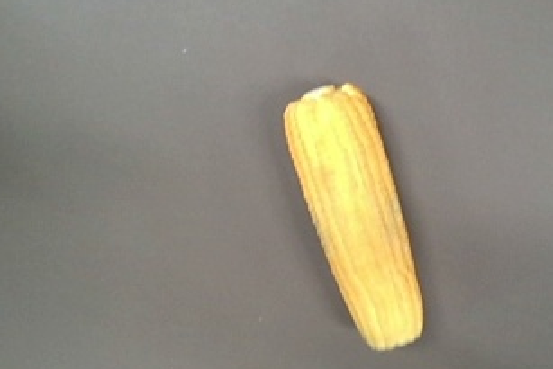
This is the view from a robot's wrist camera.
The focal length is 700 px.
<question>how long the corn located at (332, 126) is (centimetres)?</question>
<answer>15.4</answer>
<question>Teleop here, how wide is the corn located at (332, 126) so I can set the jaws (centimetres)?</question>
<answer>4.8</answer>
